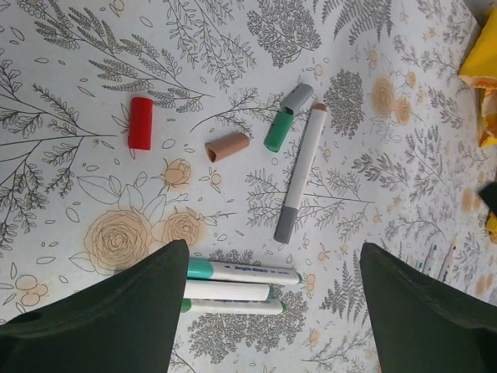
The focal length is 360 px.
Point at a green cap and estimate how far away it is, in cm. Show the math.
Pixel: (283, 120)
Opposite edges: (269, 149), (287, 113)
Apparent size = √((287 − 269)² + (149 − 113)²) = 40 px
Real size ≈ 3.2 cm
Depth = focal length × real size / apparent size = 360 × 3.2 / 40 = 28.8 cm
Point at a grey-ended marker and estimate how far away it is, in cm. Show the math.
Pixel: (317, 117)
Opposite edges: (280, 242), (321, 103)
Apparent size = √((321 − 280)² + (242 − 103)²) = 145 px
Real size ≈ 12.2 cm
Depth = focal length × real size / apparent size = 360 × 12.2 / 145 = 30.3 cm
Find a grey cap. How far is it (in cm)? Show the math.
Pixel: (288, 215)
Opposite edges: (280, 241), (290, 208)
Apparent size = √((290 − 280)² + (241 − 208)²) = 34 px
Real size ≈ 2.9 cm
Depth = focal length × real size / apparent size = 360 × 2.9 / 34 = 30.7 cm
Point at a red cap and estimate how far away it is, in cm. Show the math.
Pixel: (140, 109)
Opposite edges: (139, 148), (142, 97)
Apparent size = √((142 − 139)² + (148 − 97)²) = 51 px
Real size ≈ 3.0 cm
Depth = focal length × real size / apparent size = 360 × 3.0 / 51 = 21.2 cm
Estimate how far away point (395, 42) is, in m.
0.376
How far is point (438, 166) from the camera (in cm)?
46.9
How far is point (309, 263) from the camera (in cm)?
33.3
